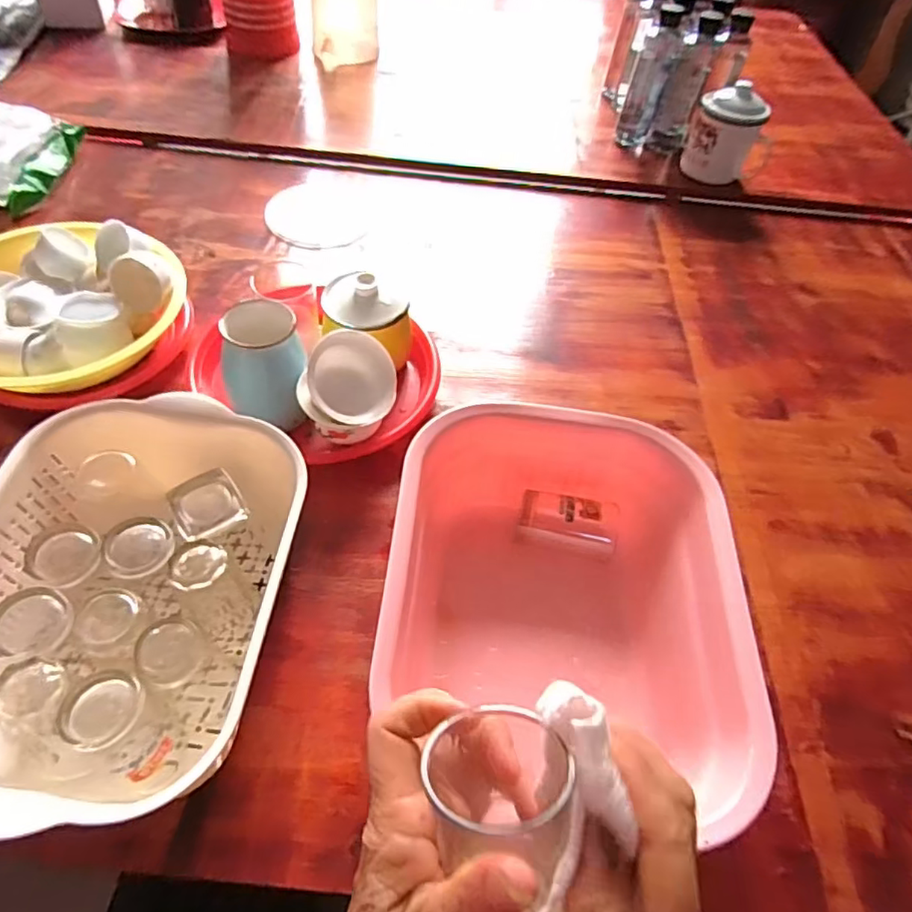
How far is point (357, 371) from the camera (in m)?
0.517
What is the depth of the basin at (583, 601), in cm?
44.6
